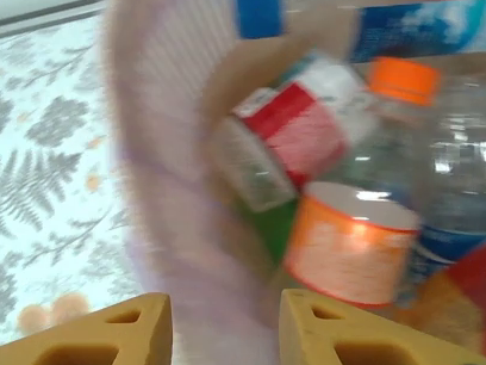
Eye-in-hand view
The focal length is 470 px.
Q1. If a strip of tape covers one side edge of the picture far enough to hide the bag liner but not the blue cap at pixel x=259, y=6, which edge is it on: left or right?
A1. left

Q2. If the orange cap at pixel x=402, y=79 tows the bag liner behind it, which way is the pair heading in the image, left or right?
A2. right

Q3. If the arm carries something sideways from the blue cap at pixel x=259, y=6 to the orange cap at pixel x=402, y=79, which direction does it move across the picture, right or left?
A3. right

